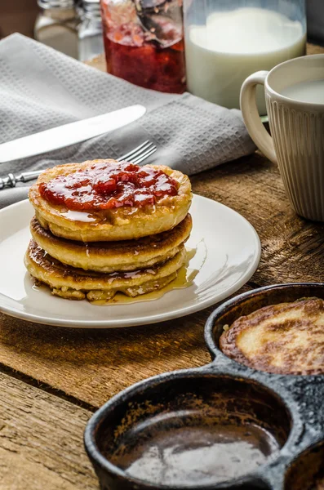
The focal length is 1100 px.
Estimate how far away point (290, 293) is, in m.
0.626
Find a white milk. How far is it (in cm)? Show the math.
Location: (238, 51)
Opposite edges: (187, 77), (299, 22)
Span in pixels = √((299 − 187)² + (77 − 22)²) = 125 px
Actual span ≈ 10.8 cm
Distance from the camera = focal length × actual span / span in pixels = 1100 × 10.8 / 125 = 95.0 cm
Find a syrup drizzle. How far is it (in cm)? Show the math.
Location: (156, 295)
Opposite edges: (91, 304), (201, 265)
Span in pixels = √((201 − 91)² + (304 − 265)²) = 117 px
Actual span ≈ 7.4 cm
Distance from the camera = focal length × actual span / span in pixels = 1100 × 7.4 / 117 = 69.6 cm
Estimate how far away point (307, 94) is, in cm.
78.1
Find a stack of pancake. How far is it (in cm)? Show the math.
Location: (108, 229)
Opposite edges: (29, 243), (188, 214)
Span in pixels = √((188 − 29)² + (243 − 214)²) = 162 px
Actual span ≈ 9.9 cm
Distance from the camera = focal length × actual span / span in pixels = 1100 × 9.9 / 162 = 67.2 cm
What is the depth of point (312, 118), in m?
0.735
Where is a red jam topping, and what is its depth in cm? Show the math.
Location: (109, 186)
Opposite edges: (39, 191), (176, 183)
Span in pixels = √((176 − 39)² + (191 − 183)²) = 137 px
Actual span ≈ 8.6 cm
Distance from the camera = focal length × actual span / span in pixels = 1100 × 8.6 / 137 = 69.1 cm
